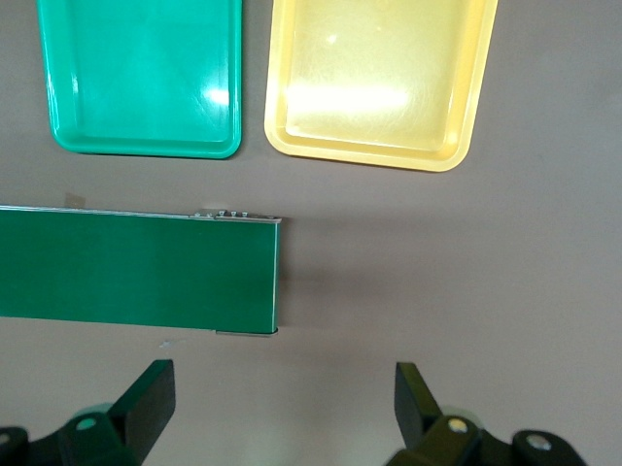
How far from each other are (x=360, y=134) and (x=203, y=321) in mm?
327

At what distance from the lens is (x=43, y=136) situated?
0.518 m

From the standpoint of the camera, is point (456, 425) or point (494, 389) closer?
point (456, 425)

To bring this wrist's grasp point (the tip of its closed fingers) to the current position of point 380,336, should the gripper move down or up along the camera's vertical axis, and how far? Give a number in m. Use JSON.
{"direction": "down", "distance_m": 0.096}

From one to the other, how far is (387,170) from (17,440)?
1.565ft

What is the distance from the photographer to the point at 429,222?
53.2 cm

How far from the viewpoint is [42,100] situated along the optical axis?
1.664ft

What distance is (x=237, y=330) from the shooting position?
1.647 ft

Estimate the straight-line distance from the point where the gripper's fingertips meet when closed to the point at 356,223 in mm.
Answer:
386

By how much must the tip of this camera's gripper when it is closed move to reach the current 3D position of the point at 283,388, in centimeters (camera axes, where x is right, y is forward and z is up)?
(-3.8, 43.6, -18.7)

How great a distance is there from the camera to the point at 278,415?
0.611 m

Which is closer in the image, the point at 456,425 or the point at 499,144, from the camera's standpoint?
the point at 456,425

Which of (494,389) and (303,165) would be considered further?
(494,389)

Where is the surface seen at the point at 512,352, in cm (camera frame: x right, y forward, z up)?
(30.7, 57.5, -18.3)

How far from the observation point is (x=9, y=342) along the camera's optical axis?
1.945ft

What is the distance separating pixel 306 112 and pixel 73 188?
350 mm

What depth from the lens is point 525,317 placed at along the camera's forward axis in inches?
22.12

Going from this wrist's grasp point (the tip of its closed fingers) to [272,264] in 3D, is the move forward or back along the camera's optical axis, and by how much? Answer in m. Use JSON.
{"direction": "forward", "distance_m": 0.318}

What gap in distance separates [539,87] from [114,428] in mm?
575

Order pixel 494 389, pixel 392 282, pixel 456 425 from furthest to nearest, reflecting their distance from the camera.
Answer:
pixel 494 389 → pixel 392 282 → pixel 456 425

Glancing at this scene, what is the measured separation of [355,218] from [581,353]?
1.347 feet

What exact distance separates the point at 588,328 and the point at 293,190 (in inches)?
19.24

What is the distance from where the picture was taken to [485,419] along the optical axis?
0.604 m

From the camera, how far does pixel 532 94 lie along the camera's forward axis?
0.489 m

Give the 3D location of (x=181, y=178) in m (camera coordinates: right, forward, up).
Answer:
(-0.186, 0.527, 0.079)

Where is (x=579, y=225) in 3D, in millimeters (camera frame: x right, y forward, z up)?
(377, 528, 13)

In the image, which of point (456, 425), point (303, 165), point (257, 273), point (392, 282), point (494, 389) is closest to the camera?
point (456, 425)
